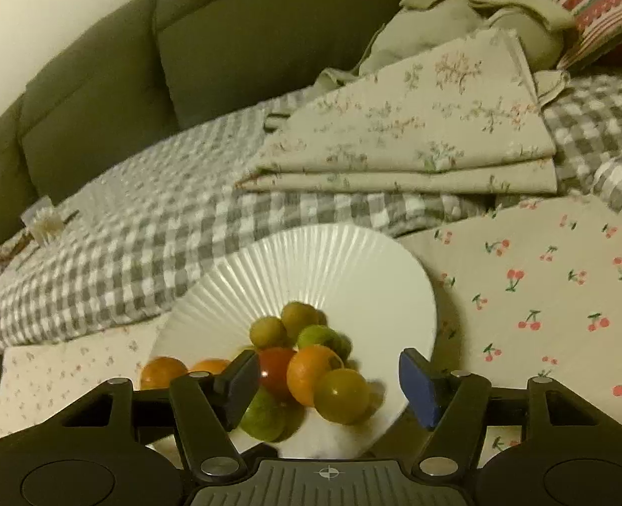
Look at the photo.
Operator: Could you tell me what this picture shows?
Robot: A robot gripper is in front of a white plate of small round red, orange and green fruits or tomatoes, with patterned cloths and a dark sofa behind it.
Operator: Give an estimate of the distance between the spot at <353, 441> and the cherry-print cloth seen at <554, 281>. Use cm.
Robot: 15.9 cm
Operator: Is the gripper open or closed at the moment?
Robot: The gripper is open.
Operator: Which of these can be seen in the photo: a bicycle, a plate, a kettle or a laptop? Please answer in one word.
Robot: Plate
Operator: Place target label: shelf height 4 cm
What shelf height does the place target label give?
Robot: The label gives a shelf height of 4 cm.
